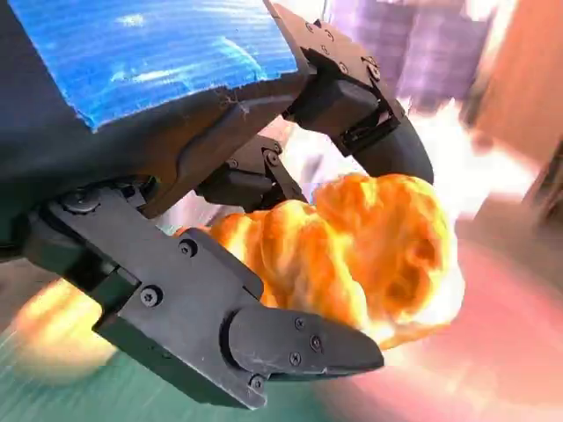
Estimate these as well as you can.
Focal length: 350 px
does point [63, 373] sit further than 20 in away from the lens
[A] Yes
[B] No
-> B
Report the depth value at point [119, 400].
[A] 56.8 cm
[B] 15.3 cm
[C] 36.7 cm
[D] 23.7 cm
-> D
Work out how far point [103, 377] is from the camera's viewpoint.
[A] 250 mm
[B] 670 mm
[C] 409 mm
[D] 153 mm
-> A
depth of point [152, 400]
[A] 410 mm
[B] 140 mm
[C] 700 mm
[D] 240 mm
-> D
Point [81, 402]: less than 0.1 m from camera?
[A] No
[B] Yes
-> A
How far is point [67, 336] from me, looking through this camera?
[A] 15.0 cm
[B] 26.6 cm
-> B
